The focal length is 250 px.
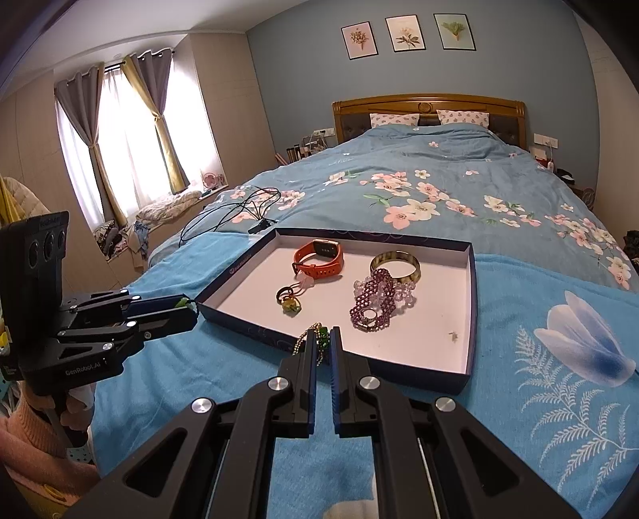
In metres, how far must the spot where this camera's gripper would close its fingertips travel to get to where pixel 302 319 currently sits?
0.13

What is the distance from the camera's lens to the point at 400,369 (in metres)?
0.16

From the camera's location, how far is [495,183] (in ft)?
2.46

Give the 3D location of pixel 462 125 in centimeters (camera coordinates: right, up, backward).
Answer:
(105.2, 111.7, -134.2)

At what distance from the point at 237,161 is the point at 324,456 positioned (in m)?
2.76

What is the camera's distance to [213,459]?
0.178 feet

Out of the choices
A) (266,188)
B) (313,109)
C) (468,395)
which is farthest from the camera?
(313,109)

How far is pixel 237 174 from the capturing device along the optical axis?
2.41m

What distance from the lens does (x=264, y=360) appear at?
0.736 ft

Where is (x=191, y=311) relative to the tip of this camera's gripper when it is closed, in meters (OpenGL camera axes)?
(-0.094, 0.011, -0.029)

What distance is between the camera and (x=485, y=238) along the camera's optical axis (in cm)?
41.9

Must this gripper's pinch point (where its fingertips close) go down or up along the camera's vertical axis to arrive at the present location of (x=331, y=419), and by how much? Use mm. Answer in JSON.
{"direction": "down", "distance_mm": 73}

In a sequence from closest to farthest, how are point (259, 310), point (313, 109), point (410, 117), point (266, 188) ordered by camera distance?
point (259, 310), point (266, 188), point (410, 117), point (313, 109)

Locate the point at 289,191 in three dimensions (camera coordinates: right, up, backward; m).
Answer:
(-0.138, 0.375, -1.033)

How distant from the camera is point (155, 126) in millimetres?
1717

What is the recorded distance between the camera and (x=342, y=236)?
0.34 metres

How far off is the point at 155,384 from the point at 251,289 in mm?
178

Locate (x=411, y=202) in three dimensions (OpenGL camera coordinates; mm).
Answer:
(230, 187, -570)

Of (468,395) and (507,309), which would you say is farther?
(507,309)

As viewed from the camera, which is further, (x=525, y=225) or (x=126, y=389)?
(x=525, y=225)

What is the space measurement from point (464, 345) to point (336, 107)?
251.5 cm

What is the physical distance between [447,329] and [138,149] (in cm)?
275.6

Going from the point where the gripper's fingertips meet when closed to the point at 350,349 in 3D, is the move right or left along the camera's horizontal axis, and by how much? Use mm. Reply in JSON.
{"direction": "right", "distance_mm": 26}

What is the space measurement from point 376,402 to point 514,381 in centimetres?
16.8

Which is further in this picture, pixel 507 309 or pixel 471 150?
pixel 471 150

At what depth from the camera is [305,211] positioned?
0.64 metres

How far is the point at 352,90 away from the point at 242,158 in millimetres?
1386
